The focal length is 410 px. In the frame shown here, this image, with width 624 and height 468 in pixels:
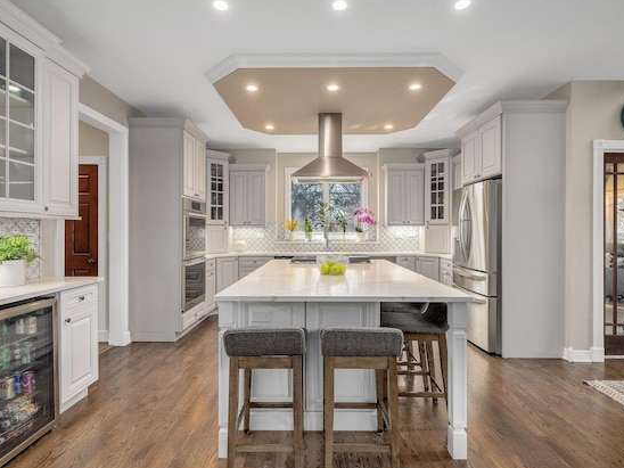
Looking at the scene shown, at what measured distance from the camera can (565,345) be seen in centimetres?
408

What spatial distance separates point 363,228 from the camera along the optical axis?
7.04 m

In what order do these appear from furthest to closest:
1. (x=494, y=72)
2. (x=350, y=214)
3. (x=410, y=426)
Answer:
1. (x=350, y=214)
2. (x=494, y=72)
3. (x=410, y=426)

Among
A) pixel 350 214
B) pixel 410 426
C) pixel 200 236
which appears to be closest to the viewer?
pixel 410 426

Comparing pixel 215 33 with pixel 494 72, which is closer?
pixel 215 33

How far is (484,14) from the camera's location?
2790 mm

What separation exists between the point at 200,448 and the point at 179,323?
8.14ft

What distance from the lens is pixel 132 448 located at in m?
2.44

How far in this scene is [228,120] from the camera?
17.4 ft

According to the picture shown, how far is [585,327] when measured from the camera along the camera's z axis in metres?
3.99

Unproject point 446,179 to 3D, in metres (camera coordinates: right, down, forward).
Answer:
(2.05, -0.83, 6.20)

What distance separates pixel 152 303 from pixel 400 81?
3.55m

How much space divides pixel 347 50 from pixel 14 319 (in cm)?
292

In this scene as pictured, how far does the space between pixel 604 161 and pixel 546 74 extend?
106 centimetres

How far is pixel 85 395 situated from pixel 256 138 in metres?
4.19

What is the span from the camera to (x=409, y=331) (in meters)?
2.59

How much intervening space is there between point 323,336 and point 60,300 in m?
1.82

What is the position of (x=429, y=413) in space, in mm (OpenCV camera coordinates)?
(825, 1258, 2852)

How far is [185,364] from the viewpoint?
3936 mm

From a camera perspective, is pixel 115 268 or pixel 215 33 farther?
pixel 115 268

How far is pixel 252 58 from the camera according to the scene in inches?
133

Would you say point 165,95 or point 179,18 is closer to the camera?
point 179,18

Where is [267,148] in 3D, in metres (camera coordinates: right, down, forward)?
(-0.75, -1.42, 6.88)
